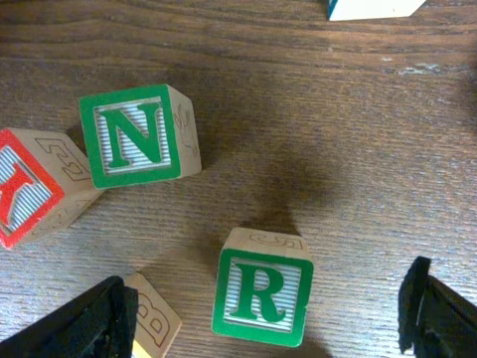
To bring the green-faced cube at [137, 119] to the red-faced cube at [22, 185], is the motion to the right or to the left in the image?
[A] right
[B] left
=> B
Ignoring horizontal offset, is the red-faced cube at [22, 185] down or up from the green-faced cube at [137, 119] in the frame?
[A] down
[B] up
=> A
